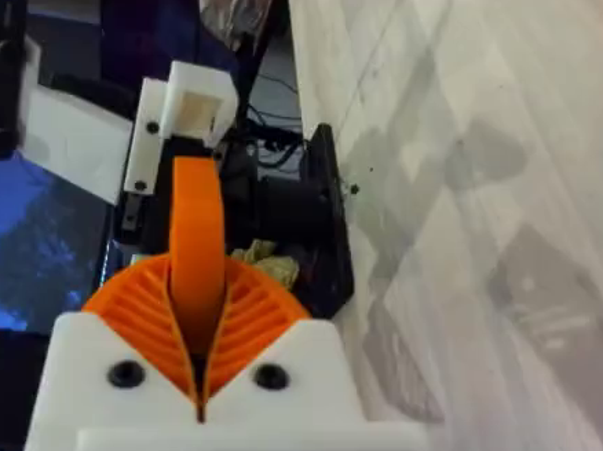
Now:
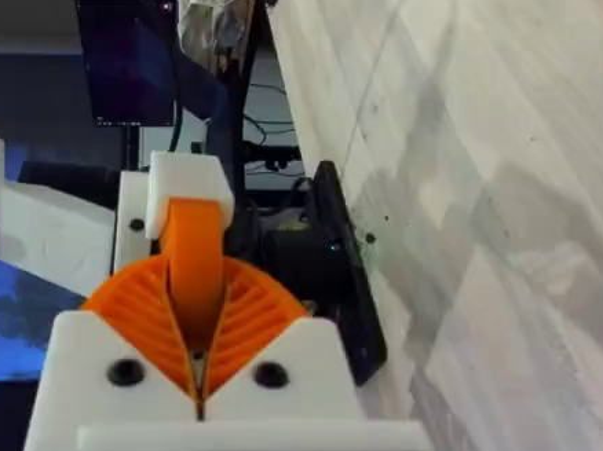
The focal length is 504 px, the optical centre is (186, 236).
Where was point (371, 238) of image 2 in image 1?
[354, 189]
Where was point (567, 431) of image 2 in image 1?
[490, 328]
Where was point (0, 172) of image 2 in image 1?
[34, 76]
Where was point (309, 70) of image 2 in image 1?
[320, 43]
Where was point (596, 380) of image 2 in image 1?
[518, 282]
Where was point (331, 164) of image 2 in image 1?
[328, 127]
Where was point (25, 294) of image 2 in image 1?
[8, 248]
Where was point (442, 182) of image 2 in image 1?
[423, 134]
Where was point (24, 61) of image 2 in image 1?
[37, 17]
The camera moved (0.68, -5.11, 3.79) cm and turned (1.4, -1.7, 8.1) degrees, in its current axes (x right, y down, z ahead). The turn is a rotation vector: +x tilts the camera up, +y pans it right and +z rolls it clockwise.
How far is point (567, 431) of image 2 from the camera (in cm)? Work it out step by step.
Same point in image 1: (490, 328)
Lens distortion: small
Corrected for the turn = (490, 328) rotated by (-1.4, 1.7, -8.1) degrees = (523, 297)
Disparity in y = 297 − 431 = -134 px
Pixels from centre = 297 − 236 = 61 px
Depth = (focal length × move down − pixels from centre × move ahead) ÷ disparity = (504 × (-5.11) − 61 × 3.79) ÷ (-134) = (-2575.44 − 231.19) ÷ (-134) = -2806.63 ÷ (-134) = 20.9 cm
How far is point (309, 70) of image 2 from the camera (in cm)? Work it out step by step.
Same point in image 1: (320, 43)
Lens distortion: small
Corrected for the turn = (320, 43) rotated by (-1.4, 1.7, -8.1) degrees = (307, 38)
Disparity in y = 38 − 70 = -32 px
Pixels from centre = 38 − 236 = -198 px
Depth = (focal length × move down − pixels from centre × move ahead) ÷ disparity = (504 × (-5.11) − (-198) × 3.79) ÷ (-32) = (-2575.44 − (-750.42)) ÷ (-32) = -1825.02 ÷ (-32) = 57.0 cm
